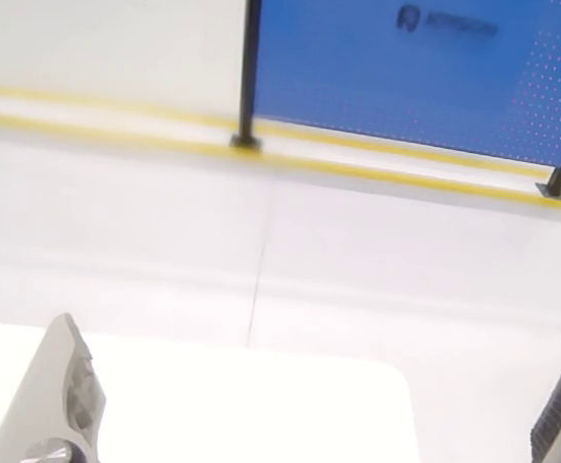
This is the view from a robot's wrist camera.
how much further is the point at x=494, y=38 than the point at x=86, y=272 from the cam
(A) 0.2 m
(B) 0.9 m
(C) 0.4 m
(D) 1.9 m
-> (C)
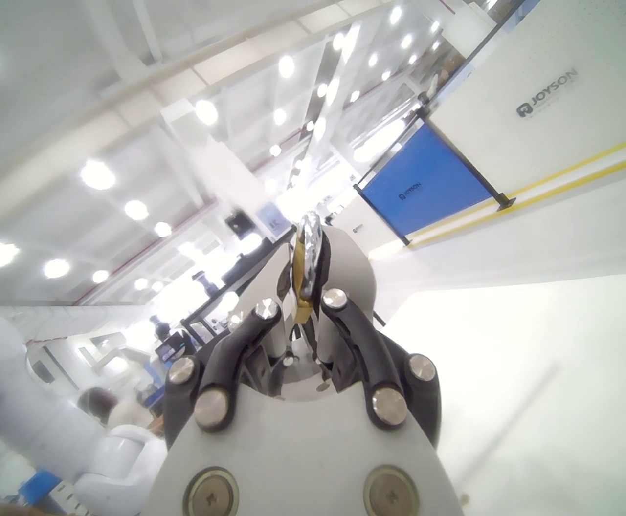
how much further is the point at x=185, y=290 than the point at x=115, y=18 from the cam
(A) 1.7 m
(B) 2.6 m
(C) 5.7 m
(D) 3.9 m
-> (D)
